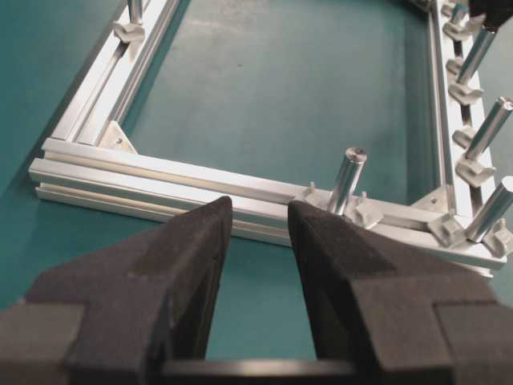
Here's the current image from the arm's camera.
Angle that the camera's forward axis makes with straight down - 37 degrees
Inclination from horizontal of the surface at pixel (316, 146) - 0 degrees
